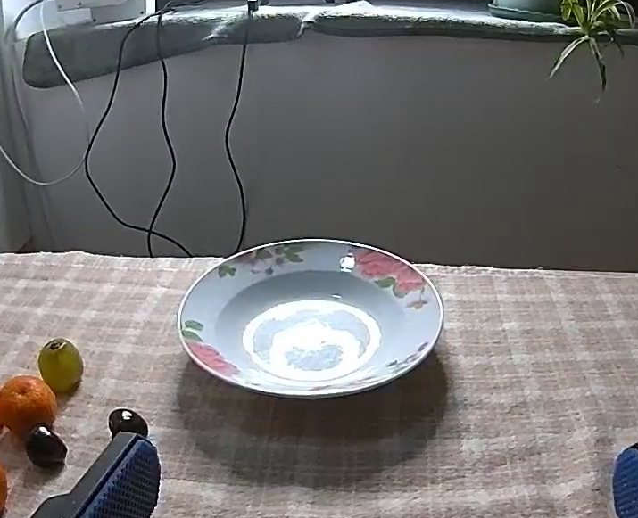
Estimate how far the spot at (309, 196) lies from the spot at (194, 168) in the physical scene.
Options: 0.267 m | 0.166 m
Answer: 0.166 m
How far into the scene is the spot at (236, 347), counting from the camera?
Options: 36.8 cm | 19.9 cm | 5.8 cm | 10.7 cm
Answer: 36.8 cm
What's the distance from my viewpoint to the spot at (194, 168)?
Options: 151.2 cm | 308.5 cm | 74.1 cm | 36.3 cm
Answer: 74.1 cm
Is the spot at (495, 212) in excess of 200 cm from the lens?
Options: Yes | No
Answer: No
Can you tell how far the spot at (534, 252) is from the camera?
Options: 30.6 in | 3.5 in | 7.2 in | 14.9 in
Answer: 30.6 in
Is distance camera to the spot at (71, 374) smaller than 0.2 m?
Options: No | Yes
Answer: No
